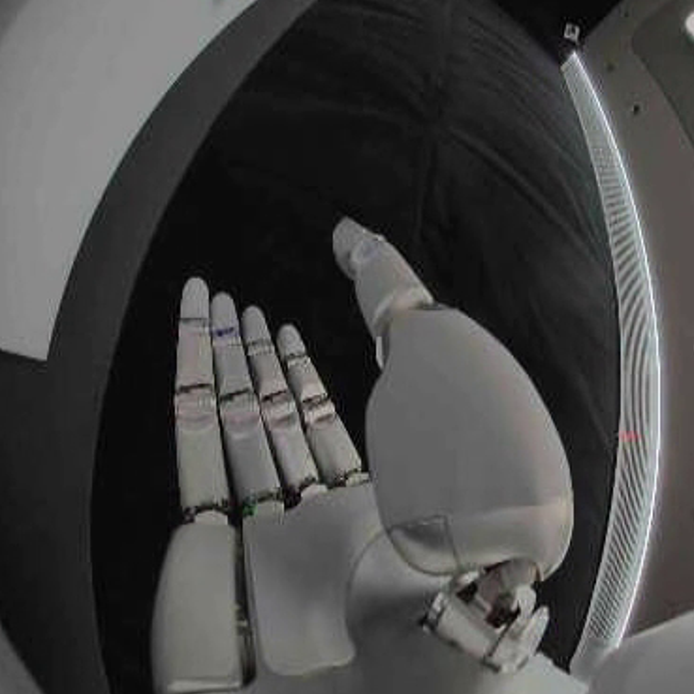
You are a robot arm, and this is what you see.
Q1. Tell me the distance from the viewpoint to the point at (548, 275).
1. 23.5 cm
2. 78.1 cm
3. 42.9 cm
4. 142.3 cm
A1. 2

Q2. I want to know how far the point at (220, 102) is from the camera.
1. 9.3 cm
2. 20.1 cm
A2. 2

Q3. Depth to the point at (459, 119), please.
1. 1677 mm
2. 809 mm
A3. 2

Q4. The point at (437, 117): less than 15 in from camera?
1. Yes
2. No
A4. 2

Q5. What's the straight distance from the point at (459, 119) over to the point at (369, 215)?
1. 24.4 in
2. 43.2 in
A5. 1

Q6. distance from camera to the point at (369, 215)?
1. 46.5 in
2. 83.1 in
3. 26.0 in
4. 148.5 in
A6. 3

